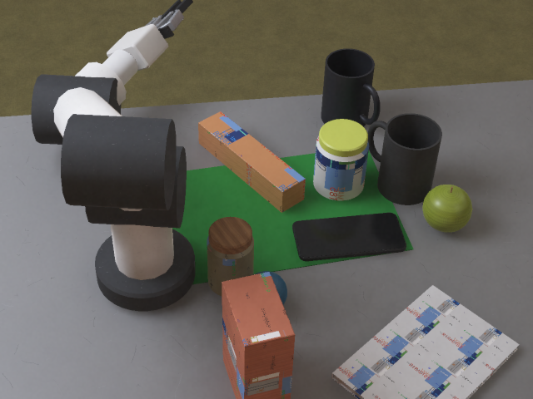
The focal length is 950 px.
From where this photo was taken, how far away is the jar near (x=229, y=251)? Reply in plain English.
Depth: 1.21 m.

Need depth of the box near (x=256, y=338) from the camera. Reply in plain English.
It's roughly 1.04 m from the lens.

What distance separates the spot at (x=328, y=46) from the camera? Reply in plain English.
2.97 m or so.

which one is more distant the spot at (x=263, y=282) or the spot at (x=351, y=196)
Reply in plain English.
The spot at (x=351, y=196) is the more distant one.

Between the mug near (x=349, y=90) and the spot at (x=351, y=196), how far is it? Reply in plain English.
Approximately 0.18 m.

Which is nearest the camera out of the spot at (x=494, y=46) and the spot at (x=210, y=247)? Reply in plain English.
The spot at (x=210, y=247), it seems.

